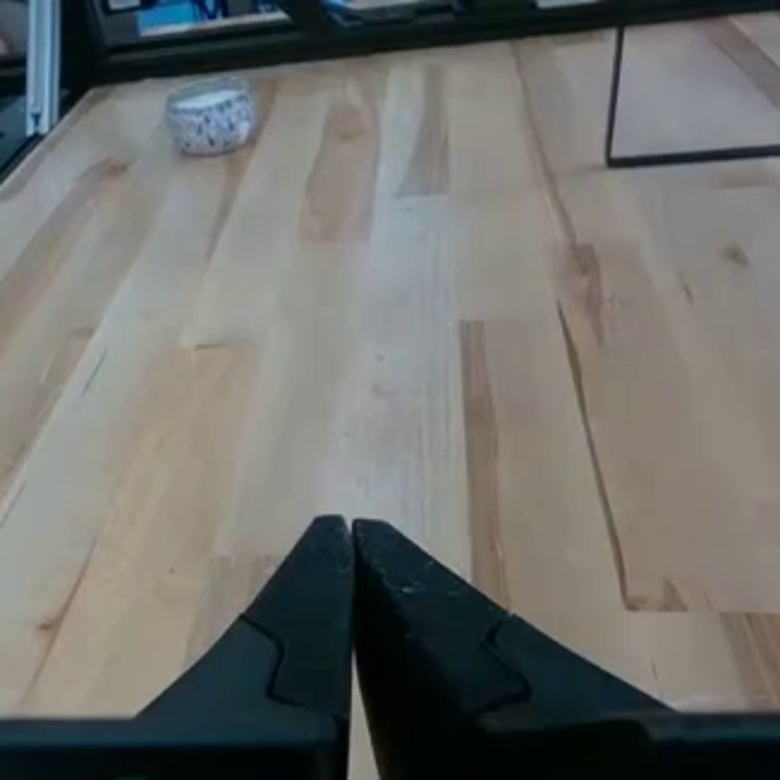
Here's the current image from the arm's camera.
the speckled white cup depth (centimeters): 52.8
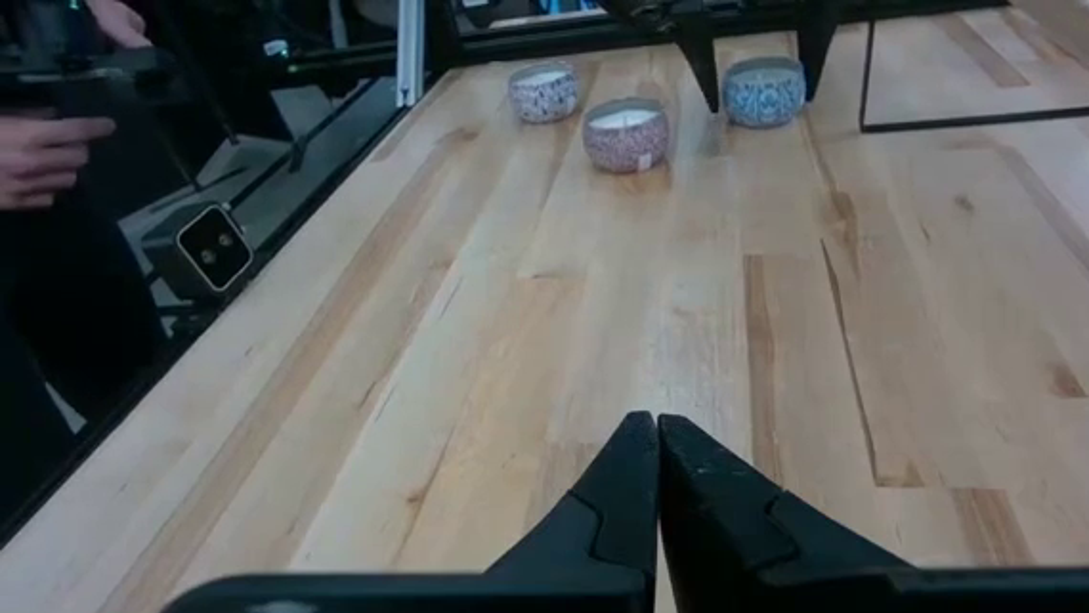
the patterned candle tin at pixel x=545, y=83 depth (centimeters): 52.6
